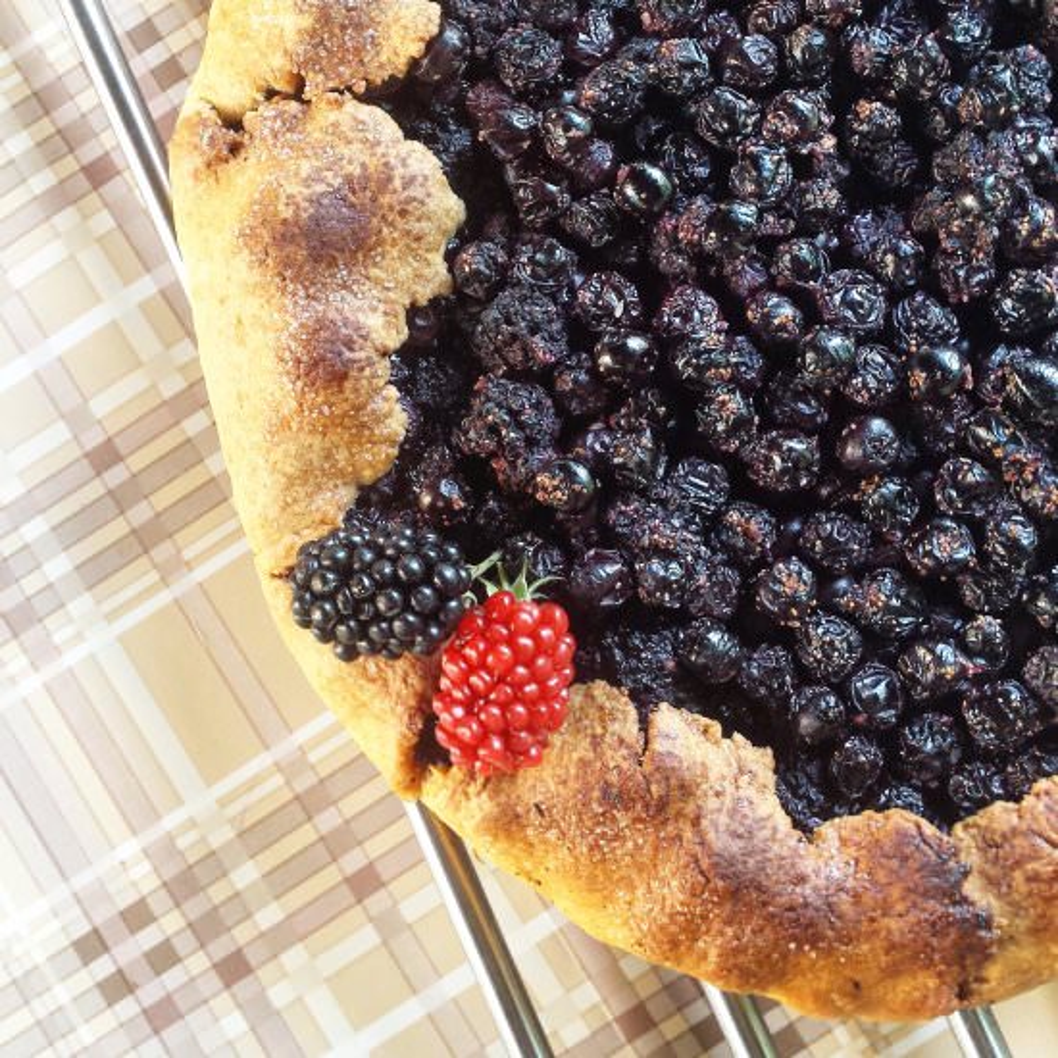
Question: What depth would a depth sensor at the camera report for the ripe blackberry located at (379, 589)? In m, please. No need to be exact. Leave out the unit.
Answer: 0.31

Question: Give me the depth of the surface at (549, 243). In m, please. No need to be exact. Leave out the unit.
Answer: 0.33

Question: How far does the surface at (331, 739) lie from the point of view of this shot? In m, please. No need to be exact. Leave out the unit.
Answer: 0.41

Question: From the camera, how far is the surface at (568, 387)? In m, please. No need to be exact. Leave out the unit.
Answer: 0.33

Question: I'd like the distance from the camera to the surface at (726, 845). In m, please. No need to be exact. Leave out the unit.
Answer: 0.33

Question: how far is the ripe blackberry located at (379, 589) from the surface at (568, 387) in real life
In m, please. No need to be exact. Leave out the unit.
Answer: 0.04

